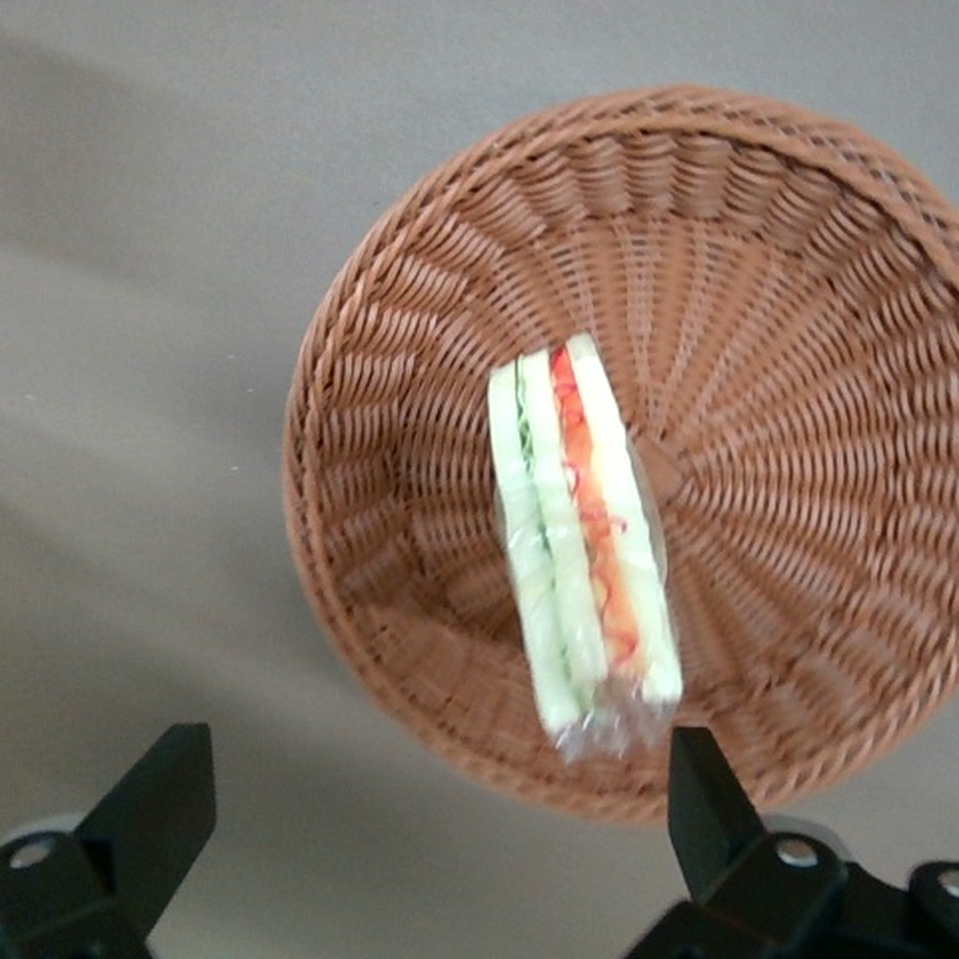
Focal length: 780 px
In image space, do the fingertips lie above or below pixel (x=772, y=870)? Above.
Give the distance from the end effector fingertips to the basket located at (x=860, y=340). 0.256 m.
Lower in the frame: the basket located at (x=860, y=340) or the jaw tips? The jaw tips.
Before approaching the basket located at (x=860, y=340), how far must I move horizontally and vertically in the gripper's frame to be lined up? 0.163 m right; 0.087 m up.
